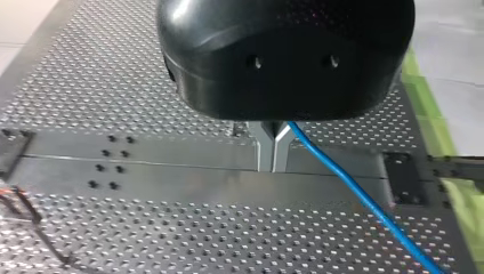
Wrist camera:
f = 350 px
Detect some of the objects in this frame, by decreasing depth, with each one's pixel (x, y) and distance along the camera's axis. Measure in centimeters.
black metal bracket: [468, 168], 57.4 cm
black metal bracket: [401, 169], 55.7 cm
black metal bracket: [13, 143], 55.4 cm
green tape: [468, 203], 52.2 cm

